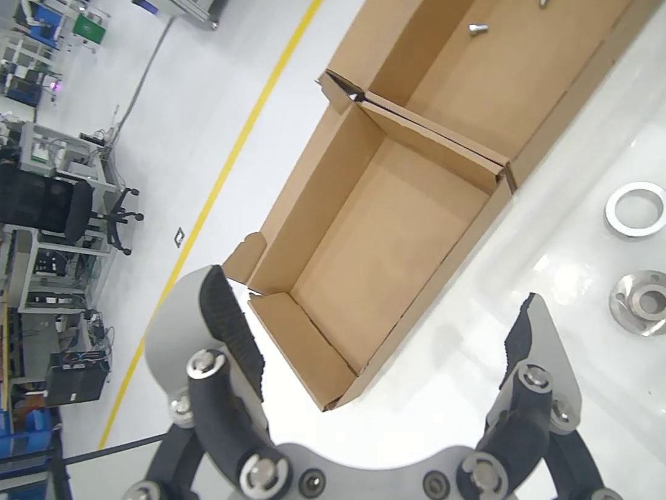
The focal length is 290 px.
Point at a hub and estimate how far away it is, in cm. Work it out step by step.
Pixel: (649, 303)
Edge pixels: (648, 270), (648, 336)
Size in the image = 336 - 270 = 66 px
Actual size ≈ 5.7 cm
Distance = focal length · actual size / size in the image = 290 · 5.7 / 66 = 25.0 cm
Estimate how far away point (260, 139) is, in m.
1.801
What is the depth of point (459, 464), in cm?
6.2
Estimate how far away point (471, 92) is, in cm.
35.3
